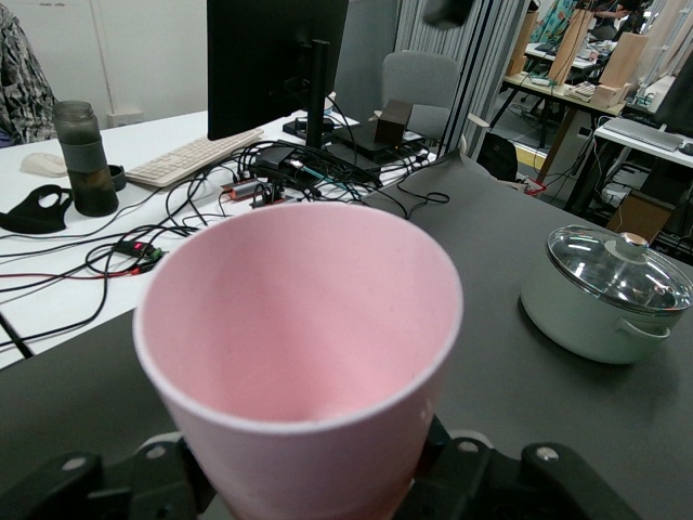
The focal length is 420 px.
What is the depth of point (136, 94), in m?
2.167
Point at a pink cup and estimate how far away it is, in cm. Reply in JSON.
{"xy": [297, 329], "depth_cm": 14.9}
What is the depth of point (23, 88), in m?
1.272
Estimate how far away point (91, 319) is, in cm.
64.6
